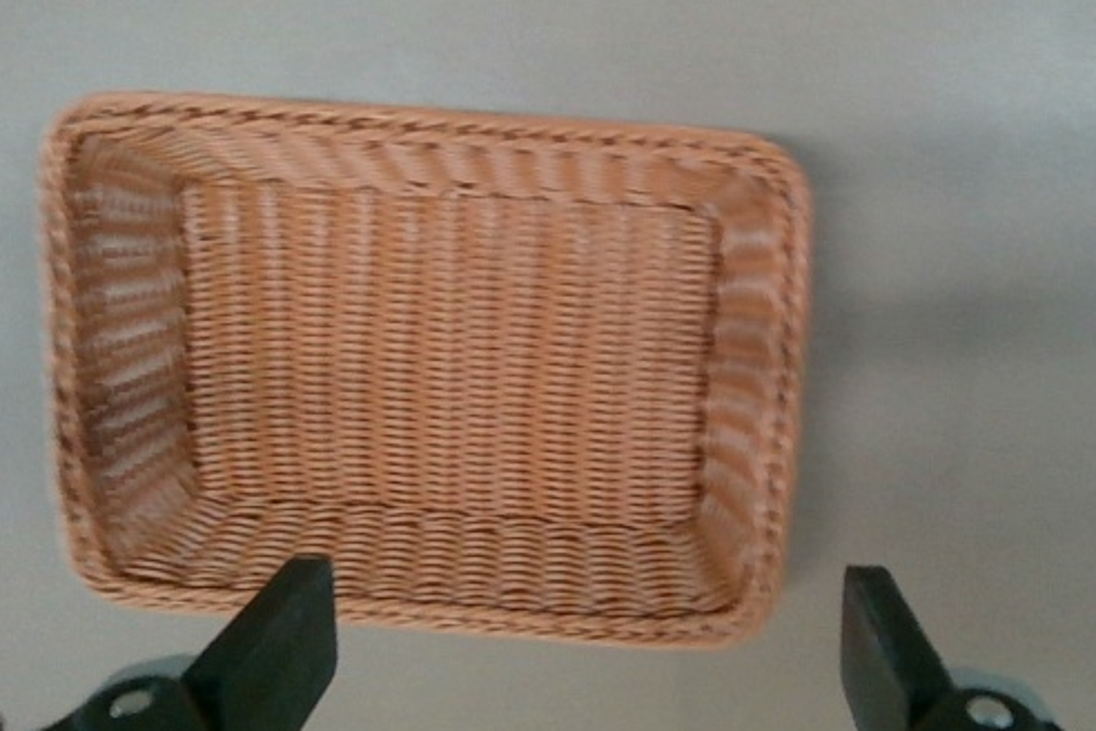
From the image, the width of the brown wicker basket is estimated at 241mm.
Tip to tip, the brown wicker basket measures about 341mm.
